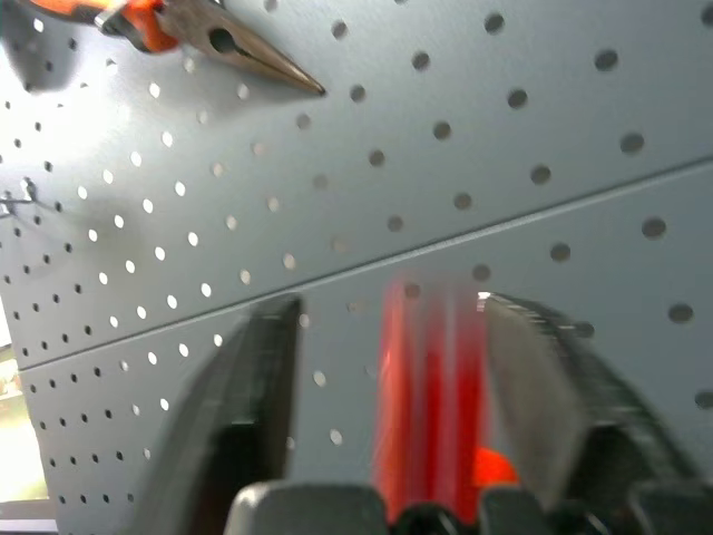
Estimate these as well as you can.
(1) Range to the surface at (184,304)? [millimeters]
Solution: 234mm
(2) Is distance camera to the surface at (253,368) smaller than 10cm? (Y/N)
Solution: Y
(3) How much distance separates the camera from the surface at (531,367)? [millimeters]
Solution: 78mm
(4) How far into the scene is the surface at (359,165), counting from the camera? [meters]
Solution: 0.187m
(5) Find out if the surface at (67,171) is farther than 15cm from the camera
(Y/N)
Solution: Y
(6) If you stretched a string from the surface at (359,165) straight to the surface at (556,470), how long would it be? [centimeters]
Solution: 14.4cm
